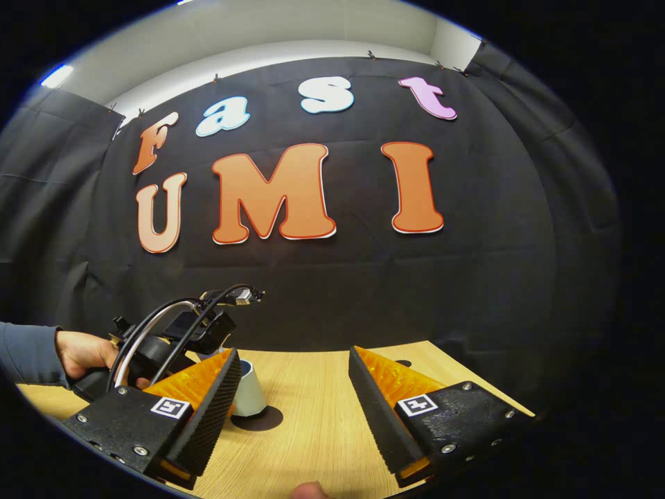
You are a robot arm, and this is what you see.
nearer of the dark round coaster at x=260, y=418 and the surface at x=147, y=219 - The dark round coaster at x=260, y=418.
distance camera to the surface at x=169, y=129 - 67 centimeters.
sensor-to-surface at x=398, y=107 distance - 57 centimeters.
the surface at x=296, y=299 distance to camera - 59 centimeters.
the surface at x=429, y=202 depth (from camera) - 55 centimeters.
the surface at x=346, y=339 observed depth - 58 centimeters.
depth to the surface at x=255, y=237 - 60 centimeters.
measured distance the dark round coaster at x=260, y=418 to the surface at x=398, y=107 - 98 centimeters.
